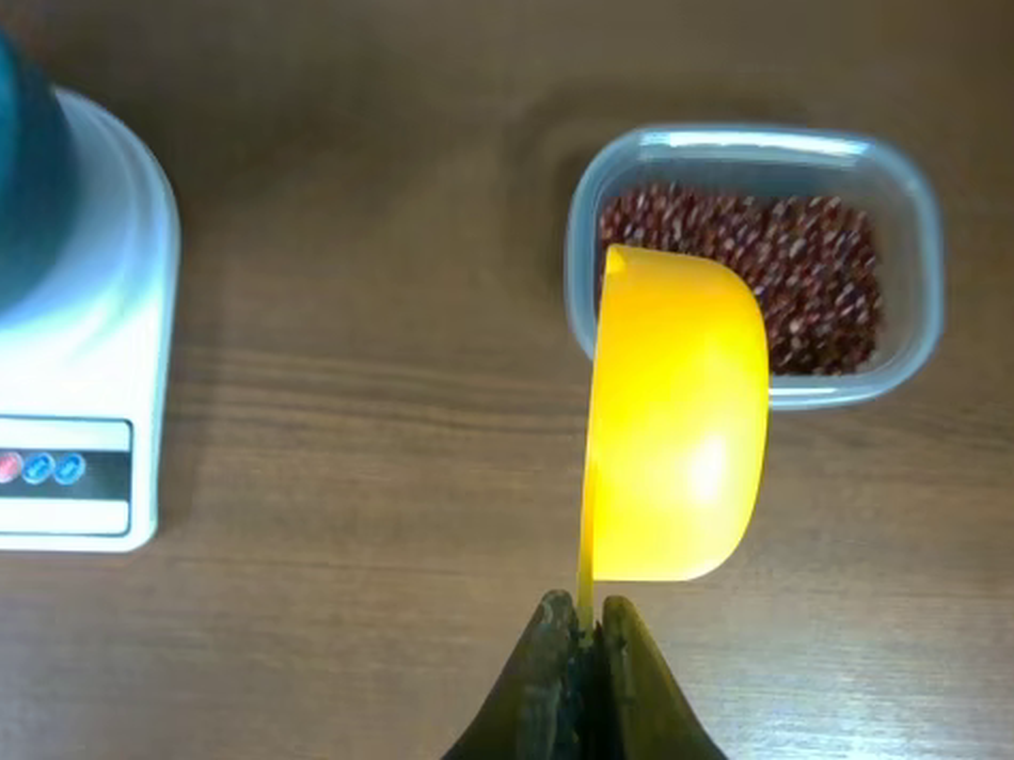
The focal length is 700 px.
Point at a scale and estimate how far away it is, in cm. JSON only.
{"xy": [50, 308], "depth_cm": 31.1}
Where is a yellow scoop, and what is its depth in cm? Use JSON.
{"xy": [679, 361], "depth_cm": 10.1}
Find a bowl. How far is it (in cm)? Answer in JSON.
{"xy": [733, 159], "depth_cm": 31.1}
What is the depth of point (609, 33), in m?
0.389
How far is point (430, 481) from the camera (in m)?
0.348
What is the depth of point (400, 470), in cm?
34.8
